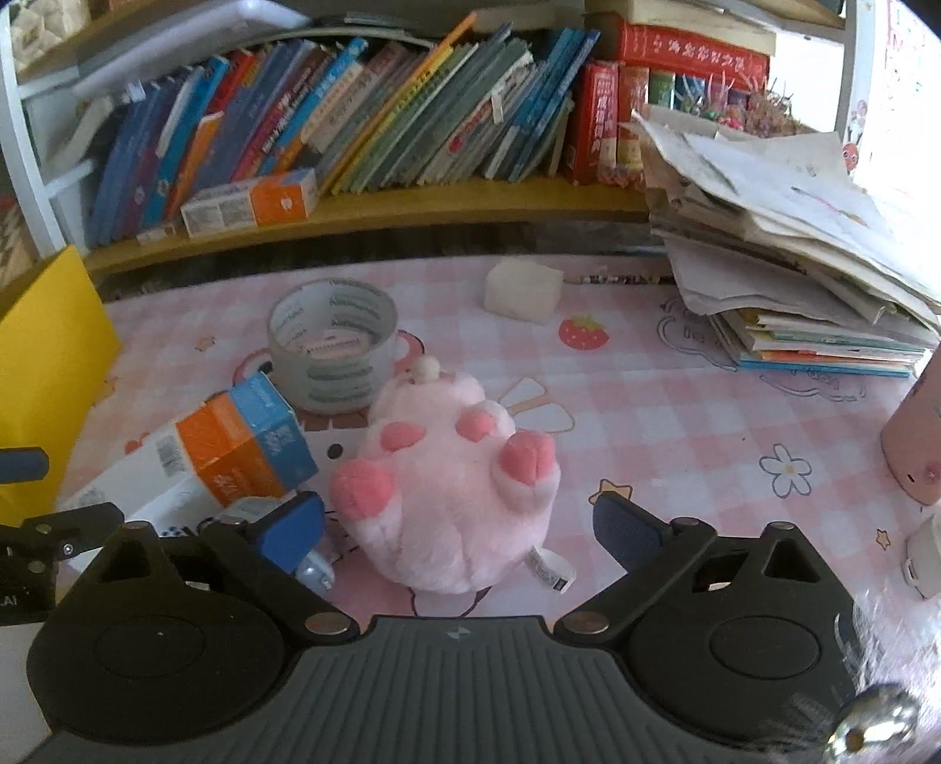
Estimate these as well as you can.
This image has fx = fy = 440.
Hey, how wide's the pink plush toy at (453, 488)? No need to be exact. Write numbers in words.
eighty-one millimetres
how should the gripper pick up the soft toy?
gently squeeze it around the body
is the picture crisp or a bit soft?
a bit soft and grainy
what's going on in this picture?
a black gripper is facing a pink plush toy on a cluttered checked tabletop, with a roll of tape, a box, stacked papers and a shelf of books around it.
